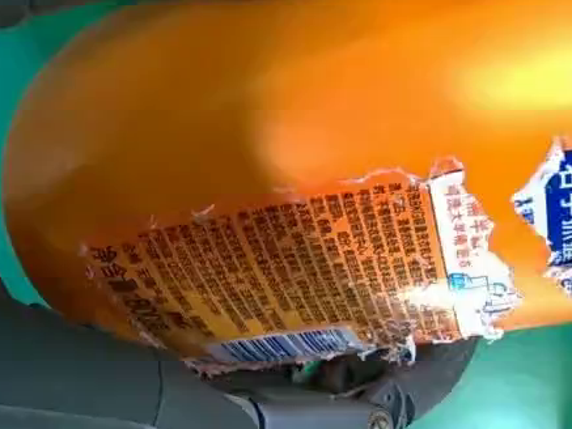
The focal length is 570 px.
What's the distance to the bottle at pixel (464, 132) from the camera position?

It's about 97 mm away.

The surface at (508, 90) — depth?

93 mm.

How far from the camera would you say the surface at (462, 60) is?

I'd estimate 96 mm.

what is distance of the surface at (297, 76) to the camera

About 104 mm.

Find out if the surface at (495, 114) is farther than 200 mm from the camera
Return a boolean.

false

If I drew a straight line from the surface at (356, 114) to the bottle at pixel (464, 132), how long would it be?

About 19 mm.

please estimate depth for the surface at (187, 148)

Roughly 110 mm.

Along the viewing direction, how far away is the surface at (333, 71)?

Estimated at 102 mm.

